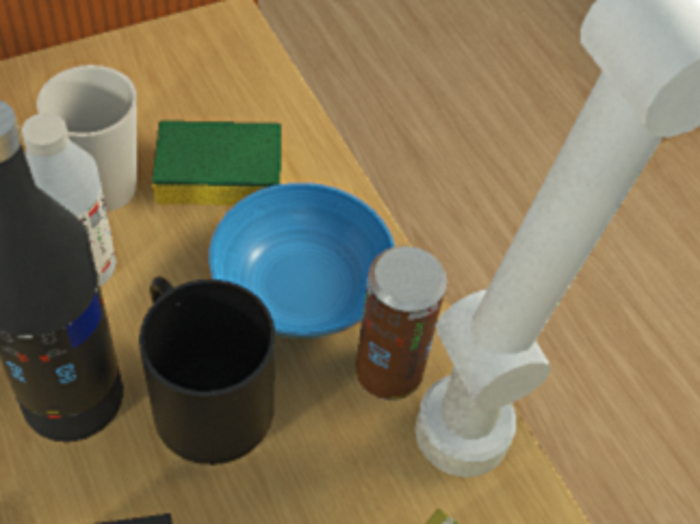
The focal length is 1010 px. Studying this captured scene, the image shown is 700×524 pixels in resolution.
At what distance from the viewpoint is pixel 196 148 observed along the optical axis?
86.1 centimetres

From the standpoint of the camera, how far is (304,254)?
0.84m

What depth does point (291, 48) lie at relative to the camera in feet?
6.67

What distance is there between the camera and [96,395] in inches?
27.57

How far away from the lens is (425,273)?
26.71 inches

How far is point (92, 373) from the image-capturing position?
67.7 cm
